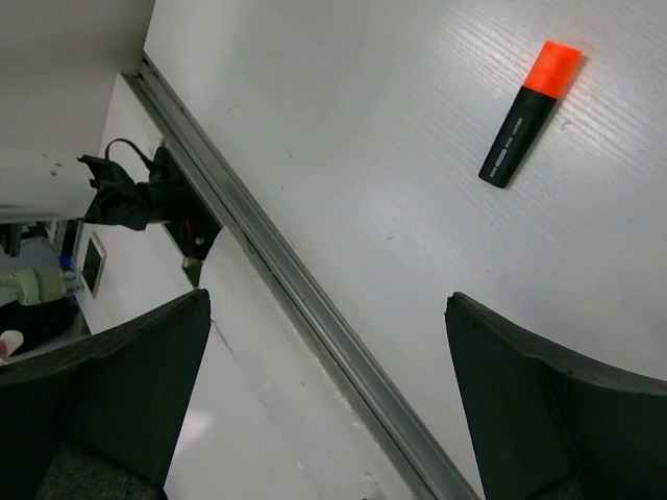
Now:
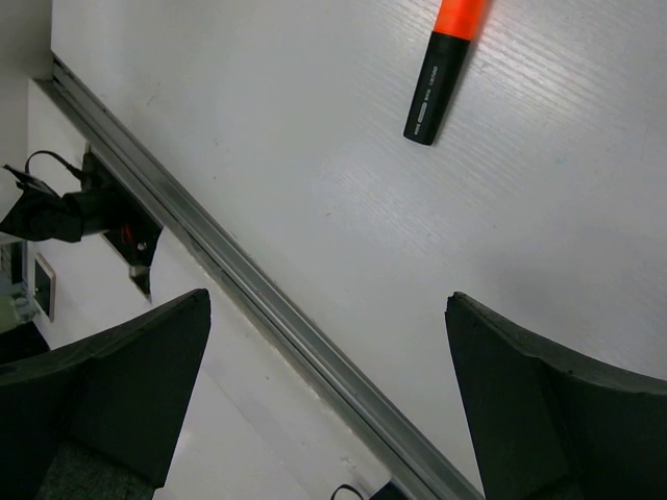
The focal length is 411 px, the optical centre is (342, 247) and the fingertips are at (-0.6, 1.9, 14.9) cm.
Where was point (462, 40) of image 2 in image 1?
[549, 97]
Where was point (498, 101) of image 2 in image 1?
[576, 157]
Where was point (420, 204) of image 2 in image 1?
[484, 241]
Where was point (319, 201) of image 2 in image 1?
[382, 224]
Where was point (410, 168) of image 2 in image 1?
[479, 206]
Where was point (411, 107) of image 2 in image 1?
[490, 151]
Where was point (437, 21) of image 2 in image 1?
[527, 77]
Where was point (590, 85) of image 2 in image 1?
out of view
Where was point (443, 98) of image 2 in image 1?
[523, 147]
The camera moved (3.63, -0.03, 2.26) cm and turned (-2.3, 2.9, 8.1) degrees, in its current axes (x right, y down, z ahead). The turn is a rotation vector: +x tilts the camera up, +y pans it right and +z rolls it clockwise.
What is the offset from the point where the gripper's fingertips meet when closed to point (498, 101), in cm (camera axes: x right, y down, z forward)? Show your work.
Match in image 1: (576, 157)
Lens distortion: small
Corrected for the turn = (576, 157) rotated by (2.3, -2.9, -8.1) degrees = (536, 112)
Parallax in x = 536 - 498 = 38 px
Pixels from centre = 536 - 342 = 194 px
Depth = (focal length * move right - pixels from centre * move ahead) / parallax = (411 * 3.63 - 194 * 2.26) / 38 = (1491.93 - 438.44) / 38 = 1053.49 / 38 = 27.7 cm
Right of the camera ~ 10.6 cm
Down from the camera ~ -9.9 cm
From the fingertips = (right, down, depth) - fingertips = (10.6, -9.9, 27.7) - (-0.6, 1.9, 14.9) = (11.2, -11.8, 12.8) cm
Between the fingers? no
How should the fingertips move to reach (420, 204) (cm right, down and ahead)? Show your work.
Match in image 1: (484, 241)
Lens distortion: small
Corrected for the turn = (484, 241) rotated by (2.3, -2.9, -8.1) degrees = (458, 207)
Parallax in x = 458 - 420 = 38 px
Pixels from centre = 458 - 342 = 116 px
Depth = (focal length * move right - pixels from centre * move ahead) / parallax = (411 * 3.63 - 116 * 2.26) / 38 = (1491.93 - 262.16) / 38 = 1229.77 / 38 = 32.4 cm
Right of the camera = (x - centre x) * depth / focal length = (420 - 342) * 32.4 / 411 = 6.1 cm
Down from the camera = (y - centre y) * depth / focal length = (204 - 247) * 32.4 / 411 = -3.4 cm
From the fingertips = (right, down, depth) - fingertips = (6.1, -3.4, 32.4) - (-0.6, 1.9, 14.9) = (6.7, -5.3, 17.5) cm
Between the fingers? no
